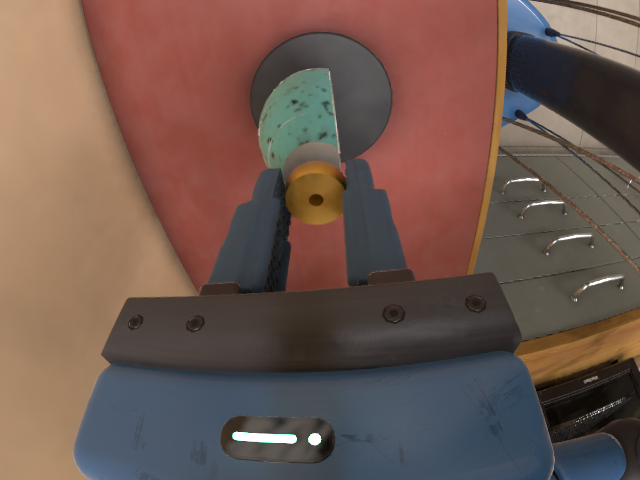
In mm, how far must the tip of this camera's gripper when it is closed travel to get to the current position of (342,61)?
166

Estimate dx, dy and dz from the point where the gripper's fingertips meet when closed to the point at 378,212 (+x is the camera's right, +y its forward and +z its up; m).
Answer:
(0.021, -0.046, -0.016)

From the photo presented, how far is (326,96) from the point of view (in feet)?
0.542

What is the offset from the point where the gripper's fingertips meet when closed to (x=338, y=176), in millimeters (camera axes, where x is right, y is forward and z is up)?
(10, -13, 4)

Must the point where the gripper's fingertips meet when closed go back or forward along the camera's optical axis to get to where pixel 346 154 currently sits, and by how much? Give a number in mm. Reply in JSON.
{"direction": "forward", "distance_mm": 158}

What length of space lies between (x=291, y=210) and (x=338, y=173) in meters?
0.028

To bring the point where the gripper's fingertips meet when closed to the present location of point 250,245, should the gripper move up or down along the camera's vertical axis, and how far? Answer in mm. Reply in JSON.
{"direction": "down", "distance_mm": 27}

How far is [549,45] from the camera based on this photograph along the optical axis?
472 millimetres

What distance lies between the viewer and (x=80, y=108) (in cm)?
24.1

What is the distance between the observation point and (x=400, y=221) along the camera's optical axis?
0.389 m

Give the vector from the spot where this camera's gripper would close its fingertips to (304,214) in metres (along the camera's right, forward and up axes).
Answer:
(-0.006, -0.002, -0.013)

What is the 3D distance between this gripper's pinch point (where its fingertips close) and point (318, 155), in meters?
0.018

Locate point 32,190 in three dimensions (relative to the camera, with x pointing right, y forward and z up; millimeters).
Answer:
(-244, 188, 42)

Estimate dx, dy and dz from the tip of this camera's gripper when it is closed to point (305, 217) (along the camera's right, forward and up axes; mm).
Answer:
(-5, -1, -14)

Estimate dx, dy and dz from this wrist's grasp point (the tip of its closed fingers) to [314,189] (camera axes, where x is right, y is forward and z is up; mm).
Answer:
(-1, -11, -2)

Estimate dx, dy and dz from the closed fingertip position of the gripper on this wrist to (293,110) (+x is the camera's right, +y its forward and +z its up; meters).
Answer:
(-0.013, 0.011, 0.046)

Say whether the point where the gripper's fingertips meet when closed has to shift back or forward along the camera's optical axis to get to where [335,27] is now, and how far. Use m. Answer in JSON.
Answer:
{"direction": "forward", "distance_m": 0.096}

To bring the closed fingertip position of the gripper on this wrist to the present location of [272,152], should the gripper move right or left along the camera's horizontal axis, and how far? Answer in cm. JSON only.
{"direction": "left", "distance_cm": 2.5}

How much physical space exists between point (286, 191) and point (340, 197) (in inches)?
0.97

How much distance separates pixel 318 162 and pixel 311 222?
29mm
